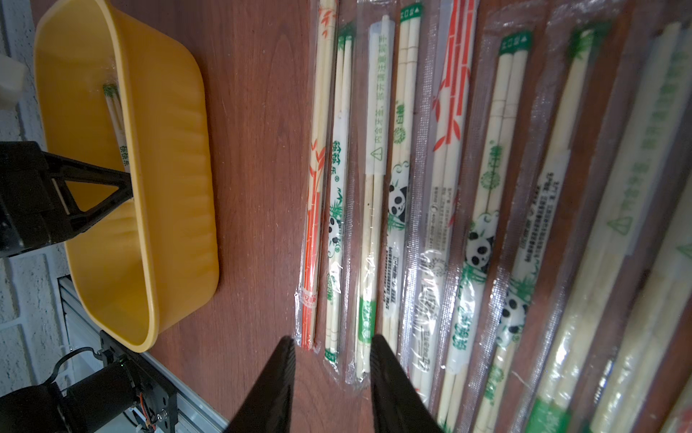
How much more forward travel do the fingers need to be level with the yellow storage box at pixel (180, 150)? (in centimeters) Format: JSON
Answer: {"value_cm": 11.4}
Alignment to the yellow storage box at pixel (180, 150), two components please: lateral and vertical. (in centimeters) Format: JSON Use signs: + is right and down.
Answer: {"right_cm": -11.6, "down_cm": -4.8}
